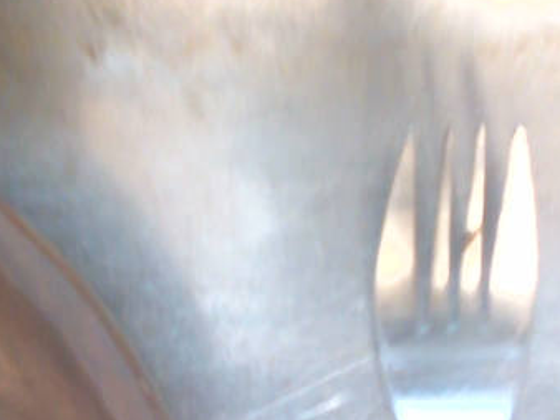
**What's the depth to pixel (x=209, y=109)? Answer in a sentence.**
The depth is 18.4 cm.

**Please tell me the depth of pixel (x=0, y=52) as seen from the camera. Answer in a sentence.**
It's about 18.4 cm away.

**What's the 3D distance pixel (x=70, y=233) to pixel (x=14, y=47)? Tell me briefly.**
3.5 cm

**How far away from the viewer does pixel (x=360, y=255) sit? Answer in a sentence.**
The depth is 18.6 cm.

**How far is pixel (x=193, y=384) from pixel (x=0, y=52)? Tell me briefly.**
Best guess: 7.0 cm.

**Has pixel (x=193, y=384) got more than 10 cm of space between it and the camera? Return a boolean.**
true

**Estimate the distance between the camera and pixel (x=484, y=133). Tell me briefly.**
18.4 cm from the camera.

